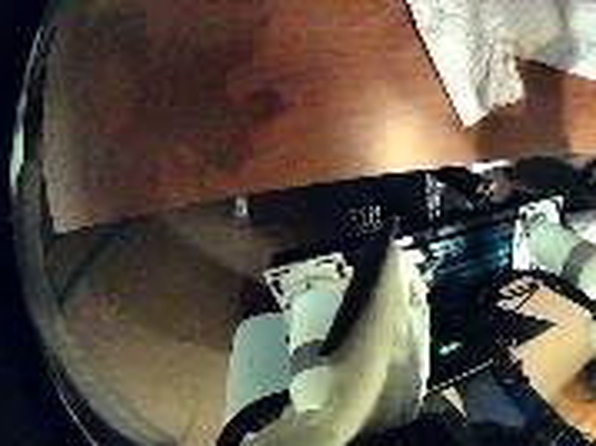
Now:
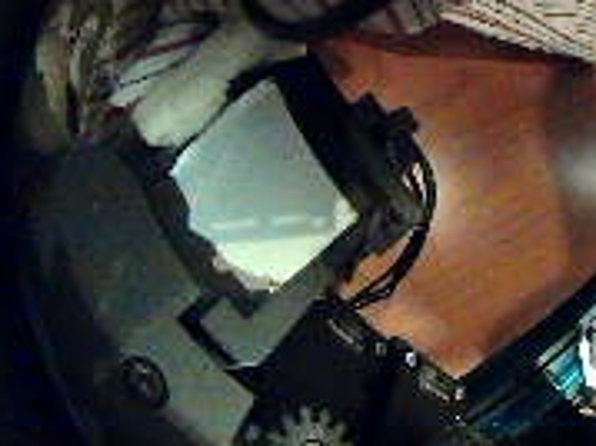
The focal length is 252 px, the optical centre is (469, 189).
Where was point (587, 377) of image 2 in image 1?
[514, 258]
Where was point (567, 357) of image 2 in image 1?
[507, 228]
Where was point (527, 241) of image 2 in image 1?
[515, 117]
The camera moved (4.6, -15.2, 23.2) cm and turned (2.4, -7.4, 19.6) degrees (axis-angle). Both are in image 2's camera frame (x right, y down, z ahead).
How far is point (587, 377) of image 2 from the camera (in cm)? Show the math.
Same point in image 1: (514, 258)
Lens distortion: too large to triangulate
Estimated depth ~ 28.8 cm
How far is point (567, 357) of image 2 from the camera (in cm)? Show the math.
Same point in image 1: (507, 228)
Lens distortion: too large to triangulate
Estimated depth ~ 26.8 cm
